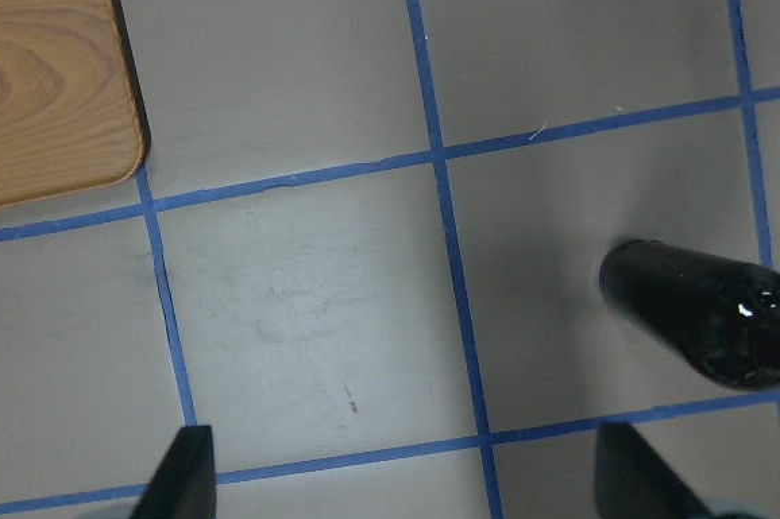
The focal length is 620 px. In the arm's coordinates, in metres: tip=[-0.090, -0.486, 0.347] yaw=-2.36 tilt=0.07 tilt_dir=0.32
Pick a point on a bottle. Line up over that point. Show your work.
Bottle: at (713, 306)
Where the gripper would land: (395, 252)
Offset right in the picture ≈ 0.173 m
Offset up in the picture ≈ -0.009 m
Picture right, in the arm's axes = (cos(yaw), sin(yaw)) = (cos(-2.36), sin(-2.36)) = (-0.710, -0.704)
Picture up, in the arm's axes = (-sin(yaw), cos(yaw)) = (0.704, -0.710)
Move = offset right × picture right + offset up × picture up = 0.173 × (-0.710, -0.704) + (-0.009) × (0.704, -0.710) = (-0.129, -0.115) m
Target = tip + move = (-0.090, -0.486) + (-0.129, -0.115) = (-0.219, -0.601) m
Length of the move = √((-0.129)² + (-0.115)²) = 0.173 m
Already lined up (within 0.02 m)? 0.173 ≥ 0.02, so no
